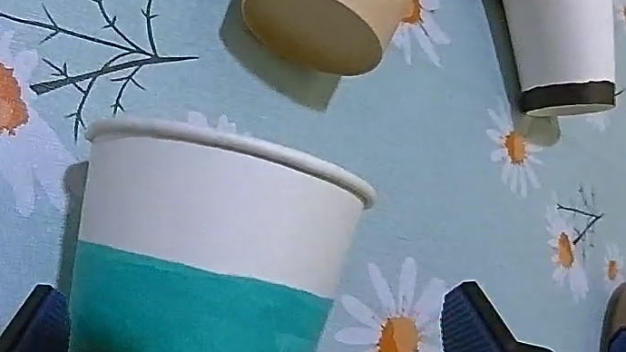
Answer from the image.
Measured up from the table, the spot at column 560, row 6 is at 47 mm.
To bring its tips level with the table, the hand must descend 48 mm.
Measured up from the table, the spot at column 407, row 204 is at 0 mm.
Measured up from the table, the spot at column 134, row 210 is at 55 mm.
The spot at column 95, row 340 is 44 mm above the table.
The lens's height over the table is 163 mm.
